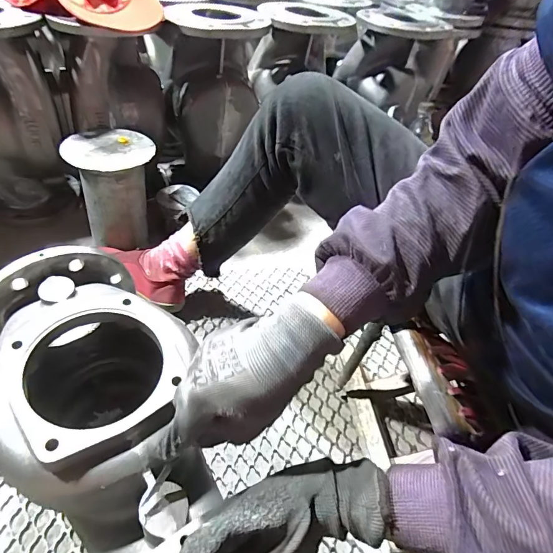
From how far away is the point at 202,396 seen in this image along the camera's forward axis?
26.0 cm

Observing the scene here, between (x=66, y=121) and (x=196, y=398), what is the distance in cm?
67.9

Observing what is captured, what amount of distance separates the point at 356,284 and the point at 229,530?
7.33 inches

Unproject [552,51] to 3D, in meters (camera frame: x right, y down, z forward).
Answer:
(0.142, -0.119, 0.228)

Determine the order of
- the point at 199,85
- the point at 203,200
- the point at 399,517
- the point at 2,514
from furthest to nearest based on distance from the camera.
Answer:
the point at 199,85 > the point at 203,200 > the point at 2,514 > the point at 399,517

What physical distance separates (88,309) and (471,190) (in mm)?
363

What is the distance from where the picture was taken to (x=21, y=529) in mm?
394

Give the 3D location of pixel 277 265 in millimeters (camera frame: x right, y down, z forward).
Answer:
(-7, -23, 808)

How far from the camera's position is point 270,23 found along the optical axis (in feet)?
2.504

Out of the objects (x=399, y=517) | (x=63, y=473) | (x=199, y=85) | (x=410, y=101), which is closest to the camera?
(x=399, y=517)

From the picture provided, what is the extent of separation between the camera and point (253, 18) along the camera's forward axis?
2.414 ft

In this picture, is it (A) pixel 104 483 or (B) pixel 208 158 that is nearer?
(A) pixel 104 483

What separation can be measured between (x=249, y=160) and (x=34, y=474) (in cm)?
42.7

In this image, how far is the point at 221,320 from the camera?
673 millimetres

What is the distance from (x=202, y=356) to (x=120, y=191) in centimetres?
46.1

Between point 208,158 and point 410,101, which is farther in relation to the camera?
point 410,101

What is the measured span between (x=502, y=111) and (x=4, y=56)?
708 millimetres

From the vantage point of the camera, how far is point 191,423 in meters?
0.267

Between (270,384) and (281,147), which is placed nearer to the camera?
(270,384)

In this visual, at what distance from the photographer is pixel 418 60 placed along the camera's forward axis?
1.099 m

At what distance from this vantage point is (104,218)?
0.667 m

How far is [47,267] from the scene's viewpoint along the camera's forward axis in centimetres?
42.8

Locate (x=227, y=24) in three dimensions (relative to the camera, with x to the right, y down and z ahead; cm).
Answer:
(-9.3, -44.6, 67.6)
